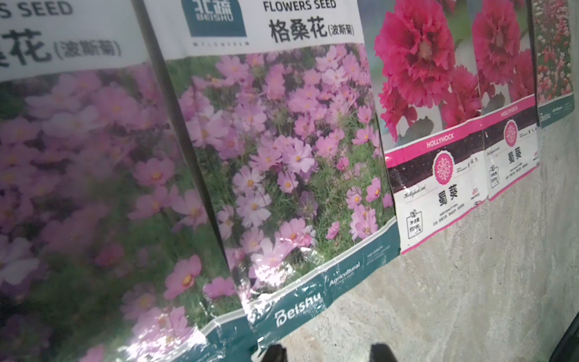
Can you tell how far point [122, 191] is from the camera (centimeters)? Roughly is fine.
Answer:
Around 12 cm.
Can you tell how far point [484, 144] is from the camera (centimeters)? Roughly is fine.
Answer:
Around 24 cm.
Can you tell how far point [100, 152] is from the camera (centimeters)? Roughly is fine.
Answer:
Around 12 cm.
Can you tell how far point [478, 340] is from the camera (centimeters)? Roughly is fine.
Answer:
Around 25 cm.
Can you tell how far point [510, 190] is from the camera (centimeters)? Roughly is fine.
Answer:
Around 26 cm.
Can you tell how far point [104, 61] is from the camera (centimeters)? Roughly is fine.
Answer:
Around 12 cm.
